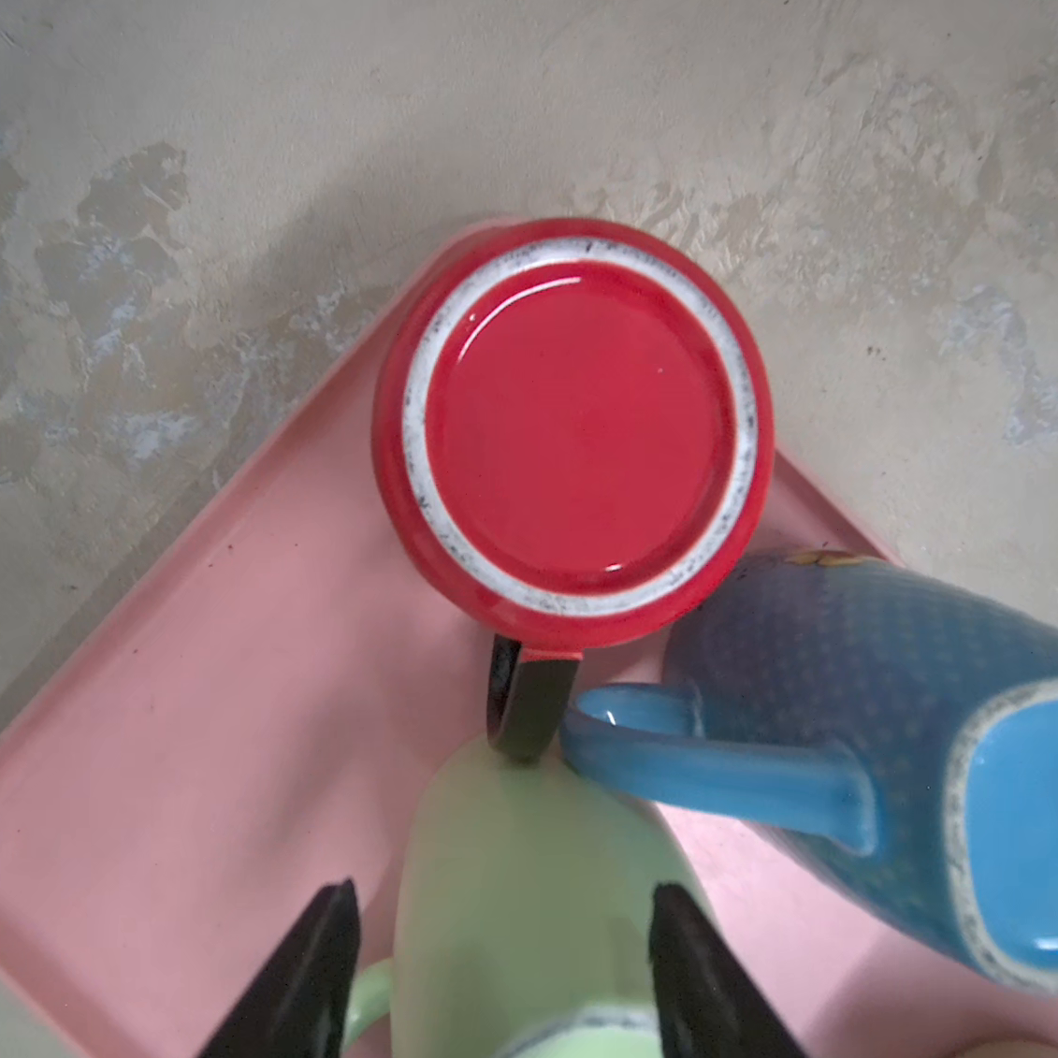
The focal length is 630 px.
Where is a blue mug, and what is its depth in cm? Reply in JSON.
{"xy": [961, 764], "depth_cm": 10.5}
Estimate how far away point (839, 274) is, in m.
0.219
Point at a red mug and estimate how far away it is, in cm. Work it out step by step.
Location: (573, 441)
Opposite edges: (483, 231), (661, 627)
Apparent size = √((661 − 483)² + (627 − 231)²) = 434 px
True size ≈ 8.1 cm
Depth = focal length × true size / apparent size = 630 × 8.1 / 434 = 11.8 cm
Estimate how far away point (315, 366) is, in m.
0.207
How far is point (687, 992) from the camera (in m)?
0.074
